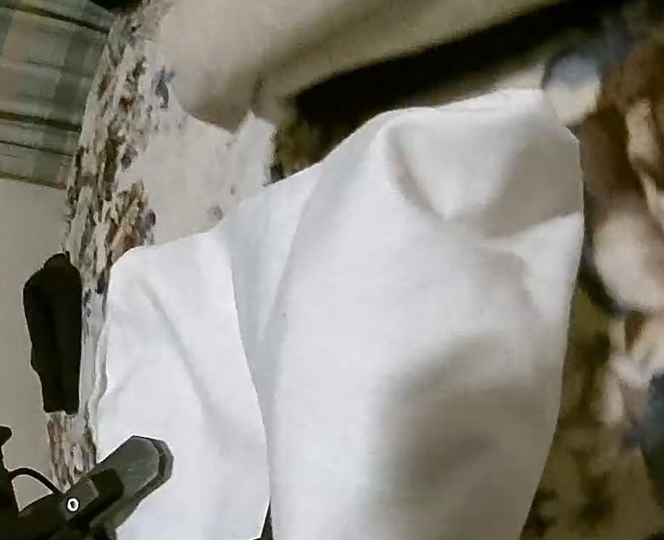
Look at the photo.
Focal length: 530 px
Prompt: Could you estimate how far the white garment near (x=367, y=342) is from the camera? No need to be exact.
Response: 7 centimetres

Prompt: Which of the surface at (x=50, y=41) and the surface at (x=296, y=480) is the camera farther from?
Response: the surface at (x=50, y=41)

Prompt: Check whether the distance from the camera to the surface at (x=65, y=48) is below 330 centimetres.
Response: yes

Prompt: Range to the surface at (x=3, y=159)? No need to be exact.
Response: 152 centimetres

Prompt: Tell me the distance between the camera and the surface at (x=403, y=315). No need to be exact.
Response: 7 centimetres

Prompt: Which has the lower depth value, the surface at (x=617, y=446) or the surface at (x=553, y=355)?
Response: the surface at (x=553, y=355)

